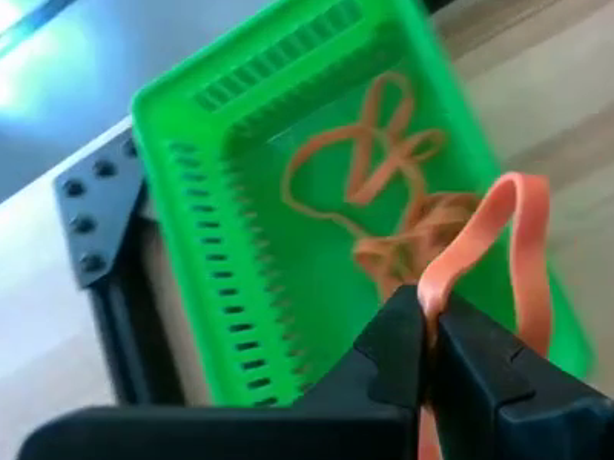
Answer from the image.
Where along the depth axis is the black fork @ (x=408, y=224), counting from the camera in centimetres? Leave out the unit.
Not in the image
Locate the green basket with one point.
(x=289, y=172)
